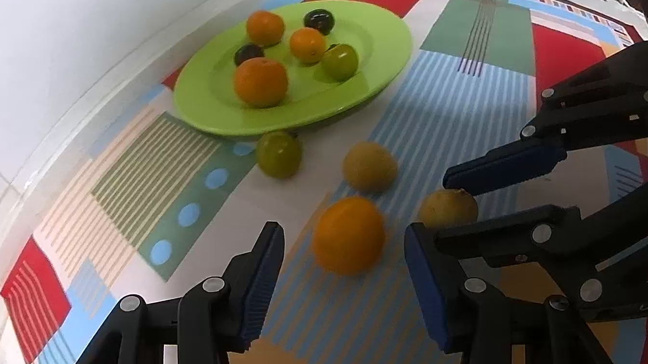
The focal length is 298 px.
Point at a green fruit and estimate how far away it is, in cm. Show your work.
Pixel: (277, 154)
Opposite edges: (278, 130), (278, 180)
Size in the image = 180 - 130 = 50 px
Physical size ~ 2.9 cm
Distance from the camera = focal length * physical size / size in the image = 298 * 2.9 / 50 = 17.3 cm
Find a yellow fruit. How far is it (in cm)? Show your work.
Pixel: (369, 166)
Opposite edges: (346, 154), (392, 182)
Size in the image = sqrt((392 - 346)**2 + (182 - 154)**2) = 54 px
Physical size ~ 2.9 cm
Distance from the camera = focal length * physical size / size in the image = 298 * 2.9 / 54 = 16.0 cm
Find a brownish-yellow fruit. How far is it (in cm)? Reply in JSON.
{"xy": [448, 208], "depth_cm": 12.2}
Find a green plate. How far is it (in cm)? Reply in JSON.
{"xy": [386, 52], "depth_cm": 23.3}
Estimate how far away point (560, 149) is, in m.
0.10
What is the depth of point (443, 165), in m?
0.17
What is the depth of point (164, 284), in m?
0.14
